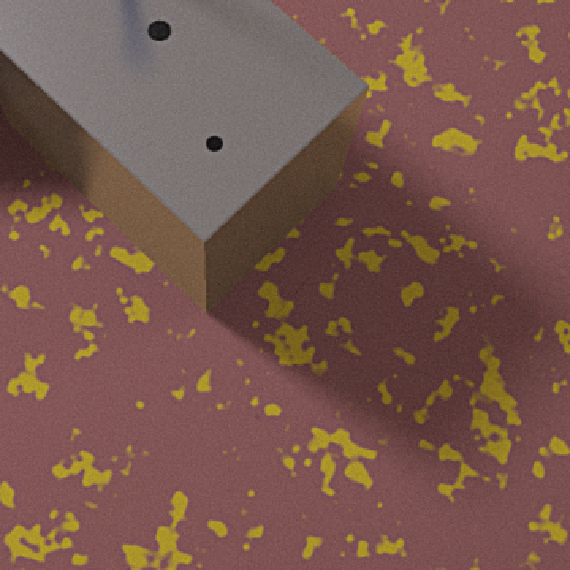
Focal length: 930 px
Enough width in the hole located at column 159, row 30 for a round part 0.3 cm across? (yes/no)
Yes

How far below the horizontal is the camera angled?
Roughly 73°

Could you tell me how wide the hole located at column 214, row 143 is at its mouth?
Roughly 0.4 cm

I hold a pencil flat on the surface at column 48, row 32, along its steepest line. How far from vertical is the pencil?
Roughly 90°

